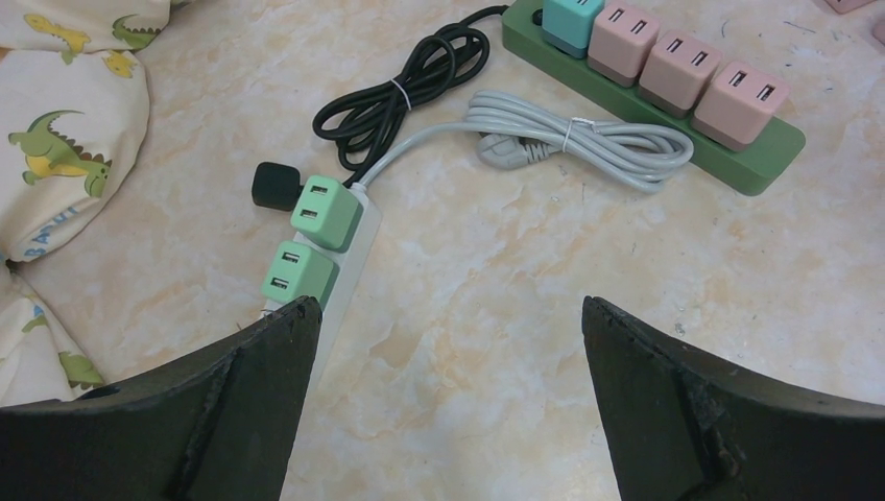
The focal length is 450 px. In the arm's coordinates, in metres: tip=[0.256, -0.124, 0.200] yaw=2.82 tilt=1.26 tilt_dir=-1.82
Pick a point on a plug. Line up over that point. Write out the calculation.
Plug: pixel (745, 96)
Spot straight below the gripper: (503, 373)
Gap right in the picture ≈ 0.161 m
Gap up in the picture ≈ 0.150 m
Picture right, in the arm's axes = (cos(yaw), sin(yaw)) = (cos(2.82), sin(2.82)) = (-0.949, 0.316)
Picture up, in the arm's axes = (-sin(yaw), cos(yaw)) = (-0.316, -0.949)
Move = gap right × picture right + gap up × picture up = 0.161 × (-0.949, 0.316) + 0.150 × (-0.316, -0.949) = (-0.200, -0.091) m
Goal = tip + move = (0.256, -0.124) + (-0.200, -0.091) = (0.056, -0.215) m
Distance to move = √((-0.200)² + (-0.091)²) = 0.220 m
Lined up to begin with (within 0.02 m)? 0.220 ≥ 0.02, so no
